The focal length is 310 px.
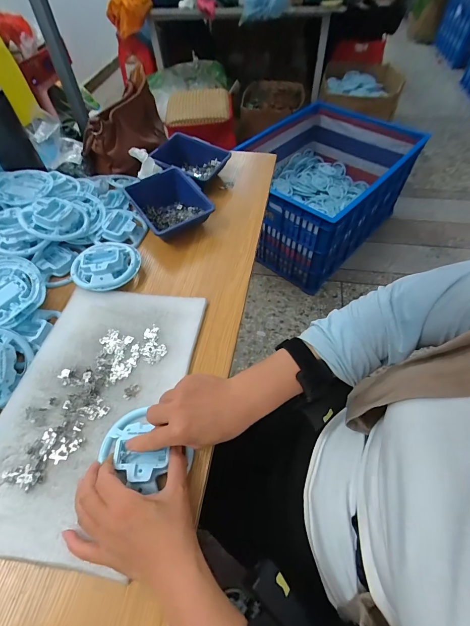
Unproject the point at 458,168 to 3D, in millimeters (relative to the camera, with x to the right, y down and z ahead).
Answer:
(1289, -837, 1779)

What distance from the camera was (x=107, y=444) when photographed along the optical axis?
355mm

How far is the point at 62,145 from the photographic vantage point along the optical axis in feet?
2.229

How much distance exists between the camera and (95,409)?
0.382m

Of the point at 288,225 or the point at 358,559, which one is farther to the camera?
the point at 288,225

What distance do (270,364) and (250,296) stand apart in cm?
103.8

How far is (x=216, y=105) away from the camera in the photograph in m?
1.311

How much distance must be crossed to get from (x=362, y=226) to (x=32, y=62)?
1741 mm

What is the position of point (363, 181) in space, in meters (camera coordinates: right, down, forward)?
(0.656, -0.674, 1.575)

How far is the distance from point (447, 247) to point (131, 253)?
1546 mm

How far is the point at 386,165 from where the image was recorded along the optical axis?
146.3 cm

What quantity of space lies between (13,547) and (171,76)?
203.9 cm

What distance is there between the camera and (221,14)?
137.7cm

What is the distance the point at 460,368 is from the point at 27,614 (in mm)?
433

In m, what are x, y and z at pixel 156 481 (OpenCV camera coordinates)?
(-0.085, 0.181, 0.330)

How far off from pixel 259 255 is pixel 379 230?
2.018 feet

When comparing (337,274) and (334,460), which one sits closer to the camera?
(334,460)

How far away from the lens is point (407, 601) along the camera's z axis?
0.205m

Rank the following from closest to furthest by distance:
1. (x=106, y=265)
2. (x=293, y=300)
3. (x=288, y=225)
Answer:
(x=106, y=265)
(x=288, y=225)
(x=293, y=300)

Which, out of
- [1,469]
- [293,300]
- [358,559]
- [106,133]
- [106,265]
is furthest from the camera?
[293,300]

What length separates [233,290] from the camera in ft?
1.689

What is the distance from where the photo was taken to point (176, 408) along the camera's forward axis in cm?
30.3

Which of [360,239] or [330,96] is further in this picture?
[330,96]
